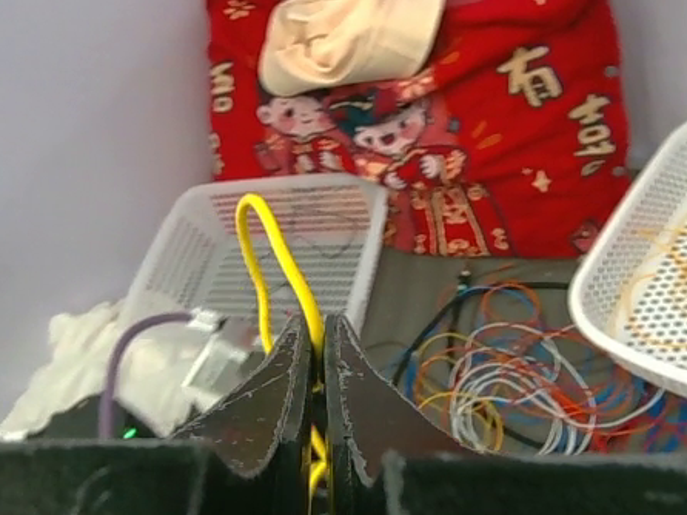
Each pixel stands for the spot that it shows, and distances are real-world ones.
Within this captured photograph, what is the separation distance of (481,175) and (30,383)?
702 millimetres

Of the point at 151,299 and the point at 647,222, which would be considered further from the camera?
the point at 151,299

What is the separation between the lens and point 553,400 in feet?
2.10

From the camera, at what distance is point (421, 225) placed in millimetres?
804

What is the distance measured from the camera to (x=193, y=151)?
3.284 feet

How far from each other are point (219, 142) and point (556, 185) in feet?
1.68

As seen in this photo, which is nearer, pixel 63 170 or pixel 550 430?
pixel 550 430

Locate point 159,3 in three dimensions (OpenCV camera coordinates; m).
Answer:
(-0.271, -0.373, 0.874)

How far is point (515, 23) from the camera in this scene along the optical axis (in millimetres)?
632

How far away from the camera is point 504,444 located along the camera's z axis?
2.103 ft

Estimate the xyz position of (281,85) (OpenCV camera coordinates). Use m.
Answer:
(-0.085, -0.233, 0.811)

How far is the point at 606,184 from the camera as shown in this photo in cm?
70.9

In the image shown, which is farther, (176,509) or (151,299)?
(151,299)

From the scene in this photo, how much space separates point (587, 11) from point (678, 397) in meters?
0.40

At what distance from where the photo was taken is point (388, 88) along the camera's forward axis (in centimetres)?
72.4

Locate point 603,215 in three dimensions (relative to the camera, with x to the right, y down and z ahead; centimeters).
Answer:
(30.9, -5.1, 71.9)

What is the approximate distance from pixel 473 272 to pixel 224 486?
2.518ft

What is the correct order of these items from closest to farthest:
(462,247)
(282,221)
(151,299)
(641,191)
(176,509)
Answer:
(176,509) < (641,191) < (462,247) < (151,299) < (282,221)

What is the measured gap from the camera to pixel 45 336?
885mm

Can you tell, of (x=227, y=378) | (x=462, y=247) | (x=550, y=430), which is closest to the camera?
(x=227, y=378)

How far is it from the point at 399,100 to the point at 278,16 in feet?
0.70

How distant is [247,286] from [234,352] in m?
0.51

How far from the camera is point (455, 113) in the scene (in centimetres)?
70.2
